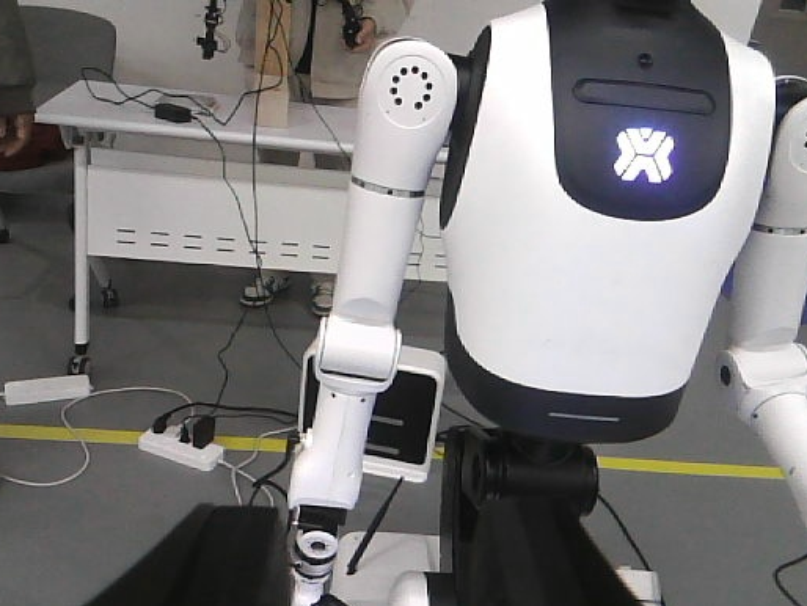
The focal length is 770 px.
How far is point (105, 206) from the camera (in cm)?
223.2
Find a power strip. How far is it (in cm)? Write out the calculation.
Position in the image: (159, 443)
Edges: (144, 433), (220, 458)
Apparent size = sqrt((220 - 144)^2 + (458 - 433)^2) = 80 px
True size ≈ 21.5 cm
Distance from the camera = focal length * true size / apparent size = 770 * 21.5 / 80 = 206.9 cm
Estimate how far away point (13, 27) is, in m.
1.532
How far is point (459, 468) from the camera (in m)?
1.105
